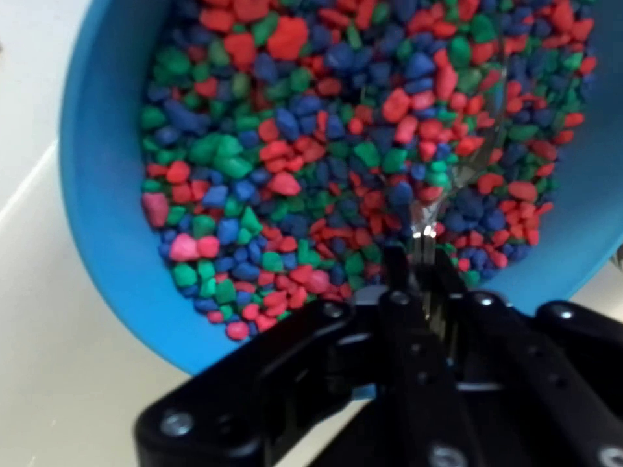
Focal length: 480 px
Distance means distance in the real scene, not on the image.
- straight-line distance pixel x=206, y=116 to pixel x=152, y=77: 17 millimetres
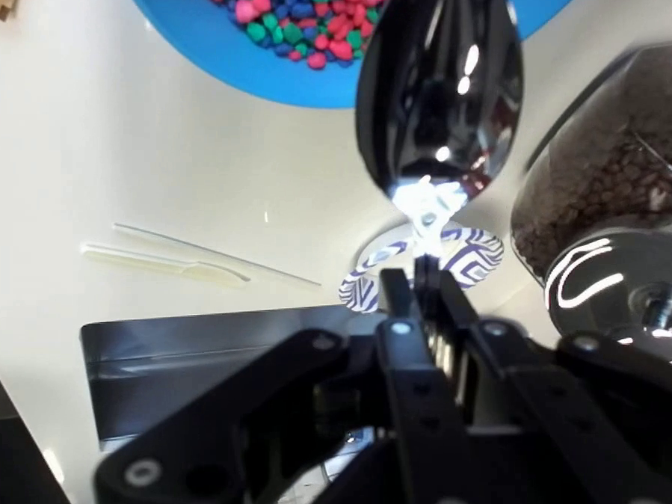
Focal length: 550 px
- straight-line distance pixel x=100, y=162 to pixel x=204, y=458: 284 millimetres
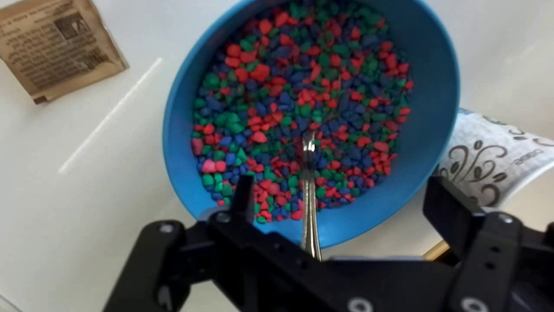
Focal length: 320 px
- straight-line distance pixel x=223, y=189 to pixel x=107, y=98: 99 millimetres
